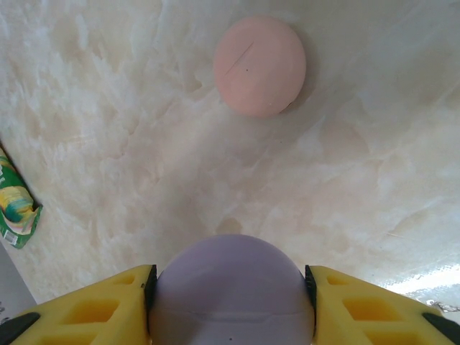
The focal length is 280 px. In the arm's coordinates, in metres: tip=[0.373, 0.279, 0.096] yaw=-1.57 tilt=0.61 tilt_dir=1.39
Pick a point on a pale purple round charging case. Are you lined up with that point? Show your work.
Pale purple round charging case: at (232, 290)
Spot straight below the gripper: (232, 282)
Error right in the picture: about 0.009 m
Error up in the picture: about 0.011 m (as if seen from straight overhead; perspective puts the point's pixel below the landing spot)
Picture right, in the arm's axes = (cos(yaw), sin(yaw)) = (cos(-1.57), sin(-1.57)) = (0.001, -1.000)
Picture up, in the arm's axes = (-sin(yaw), cos(yaw)) = (1.000, 0.001)
Move = error right * picture right + error up * picture up = 0.009 * (0.001, -1.000) + 0.011 * (1.000, 0.001) = (0.011, -0.009) m
Goal = tip + move = (0.373, 0.279) + (0.011, -0.009) = (0.384, 0.270) m
Distance to move = sqrt(0.011^2 + (-0.009)^2) = 0.014 m
Lined up (within 0.02 m)? 0.014 < 0.02, so yes
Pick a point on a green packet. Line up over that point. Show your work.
Green packet: at (19, 217)
Spot straight below the gripper: (232, 282)
Error right in the picture: about -0.377 m
Error up in the picture: about -0.114 m (as if seen from straight overhead; perspective puts the point's pixel above the landing spot)
Picture right, in the arm's axes = (cos(yaw), sin(yaw)) = (cos(-1.57), sin(-1.57)) = (0.001, -1.000)
Picture up, in the arm's axes = (-sin(yaw), cos(yaw)) = (1.000, 0.001)
Move = error right * picture right + error up * picture up = -0.377 * (0.001, -1.000) + (-0.114) * (1.000, 0.001) = (-0.114, 0.377) m
Goal = tip + move = (0.373, 0.279) + (-0.114, 0.377) = (0.259, 0.656) m
Distance to move = sqrt((-0.114)^2 + 0.377^2) = 0.394 m
Lined up to begin with (within 0.02 m)? 0.394 >= 0.02, so no
